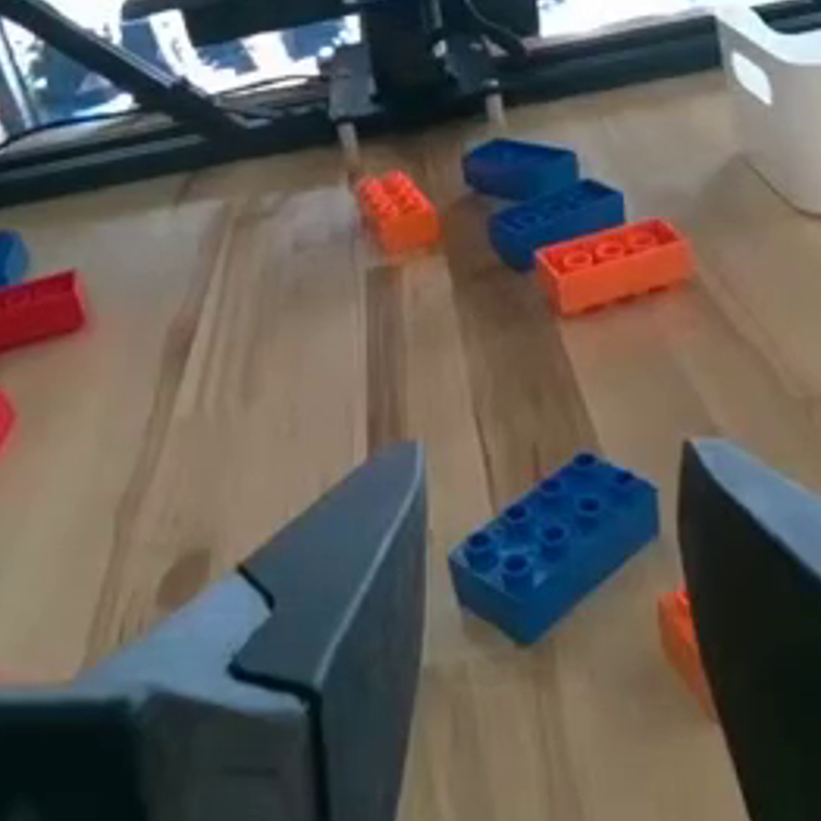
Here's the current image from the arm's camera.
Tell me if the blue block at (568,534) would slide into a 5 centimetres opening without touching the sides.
yes
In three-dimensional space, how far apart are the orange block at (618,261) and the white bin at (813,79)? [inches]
approx 5.0 inches
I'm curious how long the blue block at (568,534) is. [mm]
66 millimetres, roughly.
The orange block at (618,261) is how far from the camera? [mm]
Depth: 461 millimetres.
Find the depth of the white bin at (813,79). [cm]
It's 47.4 centimetres away.
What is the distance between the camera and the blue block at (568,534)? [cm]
30.8 centimetres from the camera.
